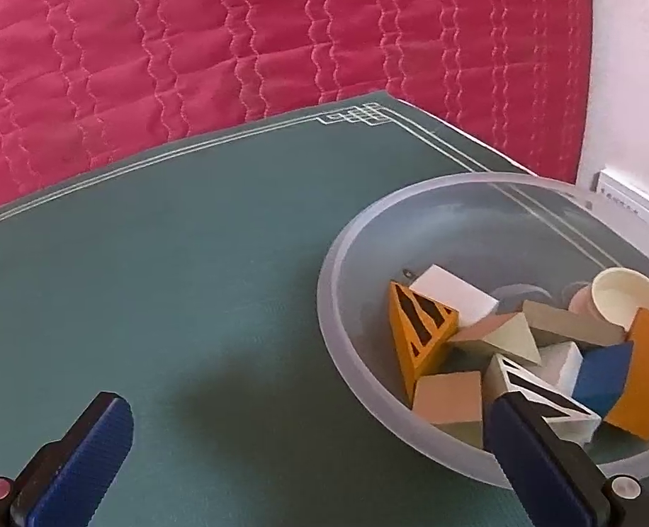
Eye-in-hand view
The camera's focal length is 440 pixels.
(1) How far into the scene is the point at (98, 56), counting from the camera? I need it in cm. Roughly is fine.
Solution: ~40 cm.
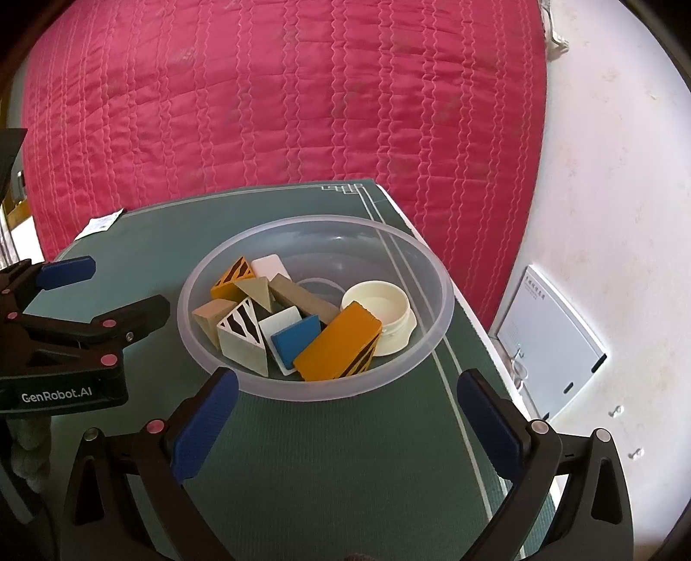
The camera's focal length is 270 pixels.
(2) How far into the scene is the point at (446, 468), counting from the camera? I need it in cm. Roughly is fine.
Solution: ~12 cm.
